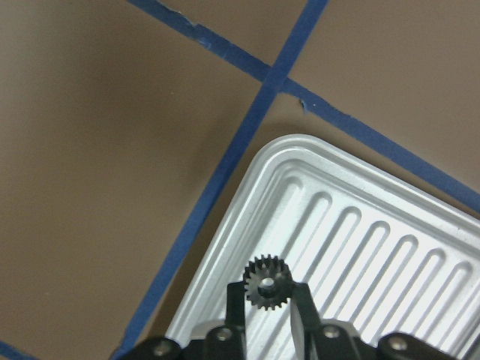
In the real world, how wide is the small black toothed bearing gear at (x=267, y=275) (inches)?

0.9

